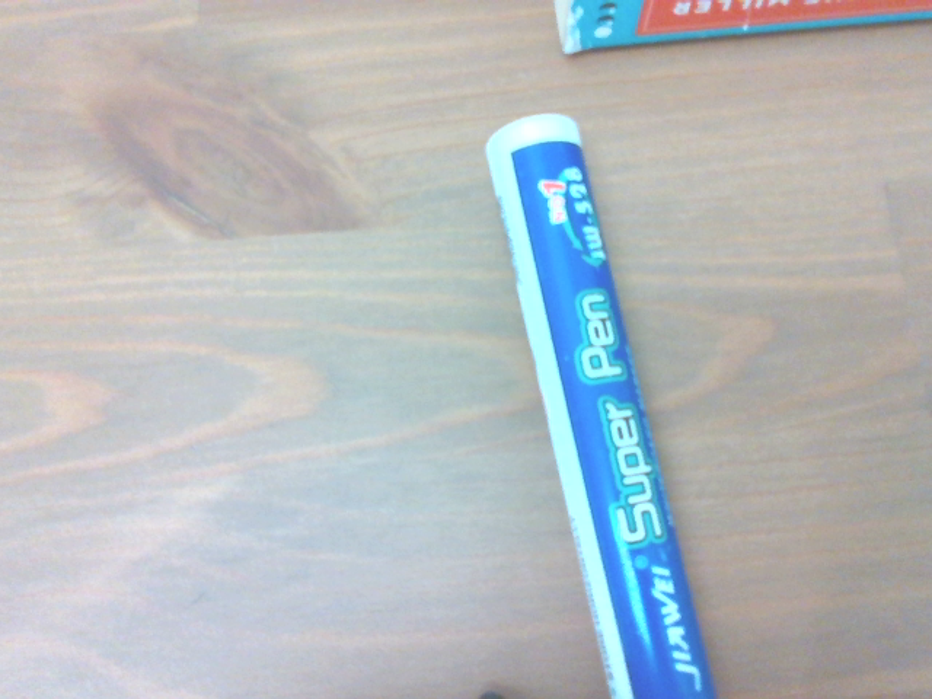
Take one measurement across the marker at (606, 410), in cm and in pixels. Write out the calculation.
Physical size ≈ 1.6 cm
Endpoints: (548, 424), (643, 402)
Size in pixels = √((643 − 548)² + (424 − 402)²) = 98 px
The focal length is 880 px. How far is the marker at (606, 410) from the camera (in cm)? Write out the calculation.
Distance = focal length × physical size ÷ size in pixels = 880 × 1.6 ÷ 98 = 14.4 cm
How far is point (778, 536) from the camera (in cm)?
15.5
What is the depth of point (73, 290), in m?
0.17
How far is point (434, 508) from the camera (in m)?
0.16
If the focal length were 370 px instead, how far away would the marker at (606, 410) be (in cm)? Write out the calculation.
Distance = focal length × physical size ÷ size in pixels = 370 × 1.6 ÷ 98 = 6.0 cm
